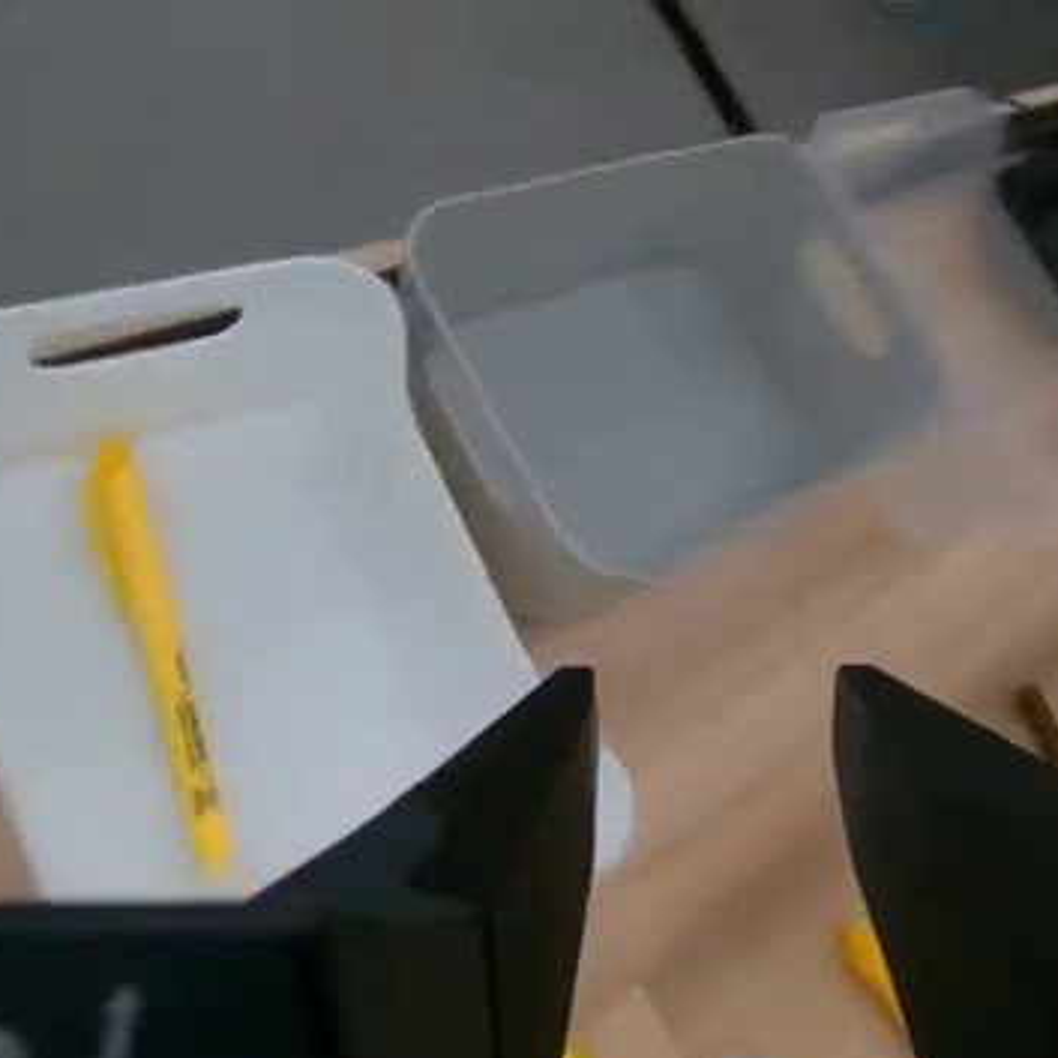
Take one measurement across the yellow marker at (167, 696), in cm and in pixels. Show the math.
Actual size ~ 13.9 cm
Edges: (99, 447), (218, 880)
Size in the image = sqrt((218 - 99)**2 + (880 - 447)**2) = 449 px
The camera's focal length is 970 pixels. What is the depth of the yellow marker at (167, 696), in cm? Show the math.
Distance from the camera = focal length * actual size / size in the image = 970 * 13.9 / 449 = 30.0 cm
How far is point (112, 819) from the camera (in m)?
0.280
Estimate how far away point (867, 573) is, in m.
0.445
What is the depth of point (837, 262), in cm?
41.0
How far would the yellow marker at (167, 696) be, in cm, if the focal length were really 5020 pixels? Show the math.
Distance from the camera = focal length * actual size / size in the image = 5020 * 13.9 / 449 = 155.4 cm
